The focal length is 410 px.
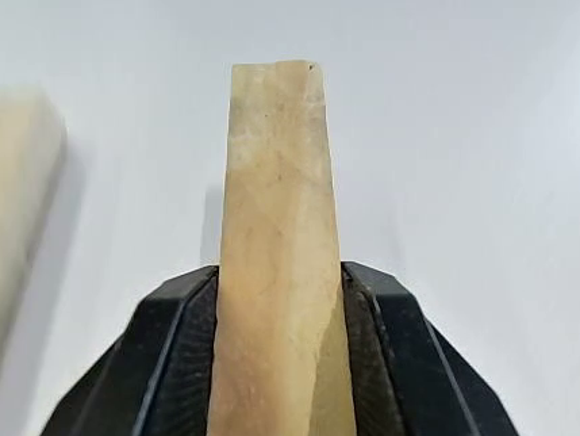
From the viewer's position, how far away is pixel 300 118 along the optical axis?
0.417ft

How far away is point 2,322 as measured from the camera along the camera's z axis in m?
0.123

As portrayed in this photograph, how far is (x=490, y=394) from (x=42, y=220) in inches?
6.06

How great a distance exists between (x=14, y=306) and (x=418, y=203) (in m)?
0.152

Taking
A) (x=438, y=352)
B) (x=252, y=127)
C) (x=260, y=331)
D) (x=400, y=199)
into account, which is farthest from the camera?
(x=400, y=199)

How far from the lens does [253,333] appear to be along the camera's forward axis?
8.7cm

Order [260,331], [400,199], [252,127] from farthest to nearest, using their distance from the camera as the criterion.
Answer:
[400,199] → [252,127] → [260,331]

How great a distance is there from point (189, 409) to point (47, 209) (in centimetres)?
12.1

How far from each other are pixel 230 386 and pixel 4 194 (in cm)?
11.0

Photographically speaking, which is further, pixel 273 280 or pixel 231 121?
pixel 231 121

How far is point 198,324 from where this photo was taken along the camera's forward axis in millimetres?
76

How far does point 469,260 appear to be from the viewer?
156mm

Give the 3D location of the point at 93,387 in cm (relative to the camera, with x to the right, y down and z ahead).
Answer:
(-2.9, 2.5, 5.8)

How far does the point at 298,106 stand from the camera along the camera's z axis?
0.130 meters

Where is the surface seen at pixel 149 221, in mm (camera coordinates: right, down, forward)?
(-54, 1, 156)

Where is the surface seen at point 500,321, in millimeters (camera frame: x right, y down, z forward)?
(72, 36, 142)

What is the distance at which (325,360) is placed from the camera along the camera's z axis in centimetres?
8.3

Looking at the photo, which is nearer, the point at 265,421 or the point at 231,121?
the point at 265,421

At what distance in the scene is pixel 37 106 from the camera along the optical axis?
164 mm

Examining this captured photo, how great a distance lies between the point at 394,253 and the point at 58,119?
15.0 centimetres

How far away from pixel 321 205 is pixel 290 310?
31 millimetres

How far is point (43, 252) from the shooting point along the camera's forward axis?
0.474 feet

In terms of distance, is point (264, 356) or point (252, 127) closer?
point (264, 356)
